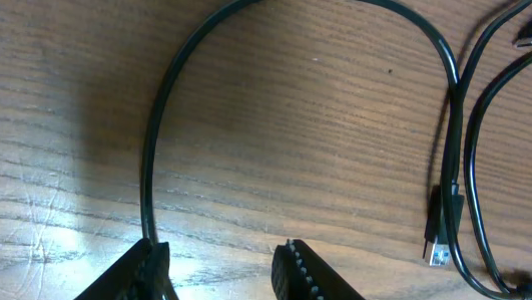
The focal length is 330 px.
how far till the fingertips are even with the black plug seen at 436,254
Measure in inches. ~2.4 inches.
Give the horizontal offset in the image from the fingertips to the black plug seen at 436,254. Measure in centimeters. Right 11.8 centimeters.
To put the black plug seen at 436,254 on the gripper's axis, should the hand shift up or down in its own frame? Down.
